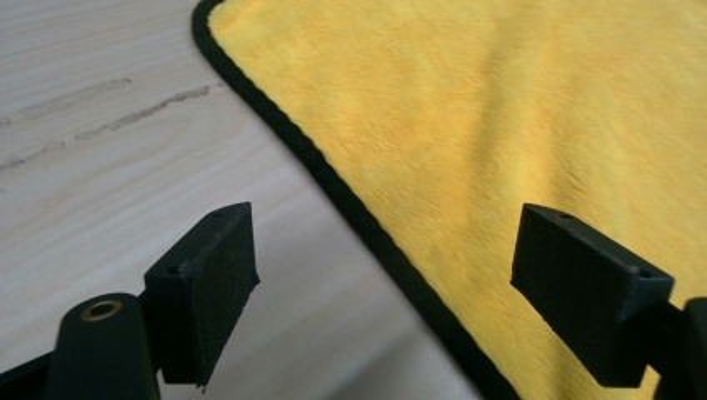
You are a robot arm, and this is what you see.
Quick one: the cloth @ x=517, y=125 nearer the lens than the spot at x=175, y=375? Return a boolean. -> false
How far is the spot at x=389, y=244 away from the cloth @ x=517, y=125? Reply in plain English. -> Approximately 0.102 metres.
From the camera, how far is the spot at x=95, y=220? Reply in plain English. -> 0.142 metres or so.
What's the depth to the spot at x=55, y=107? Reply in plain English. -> It's roughly 0.165 metres from the lens.
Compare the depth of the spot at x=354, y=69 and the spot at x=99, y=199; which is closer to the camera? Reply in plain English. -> It looks like the spot at x=99, y=199 is nearer.
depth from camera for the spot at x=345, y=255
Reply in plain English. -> Estimated at 0.147 metres.
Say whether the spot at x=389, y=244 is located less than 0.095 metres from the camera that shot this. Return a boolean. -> false
